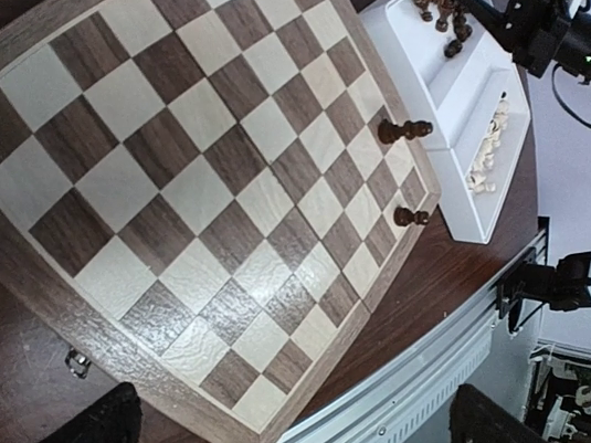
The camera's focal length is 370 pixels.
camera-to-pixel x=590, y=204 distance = 60.3 centimeters
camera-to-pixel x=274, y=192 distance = 21.5 centimeters
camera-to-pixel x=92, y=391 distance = 17.5 centimeters
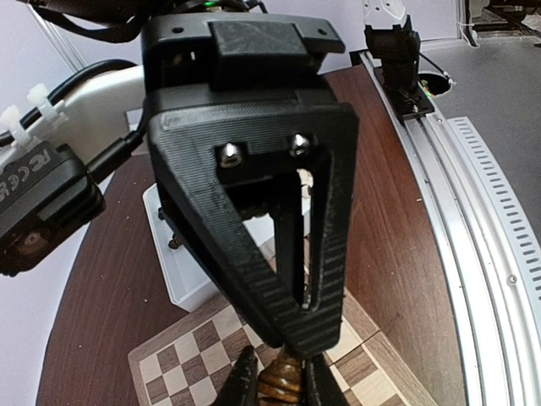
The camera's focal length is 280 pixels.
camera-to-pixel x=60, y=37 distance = 54.0 centimeters
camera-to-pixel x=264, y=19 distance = 7.2 centimeters
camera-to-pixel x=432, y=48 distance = 53.3 centimeters
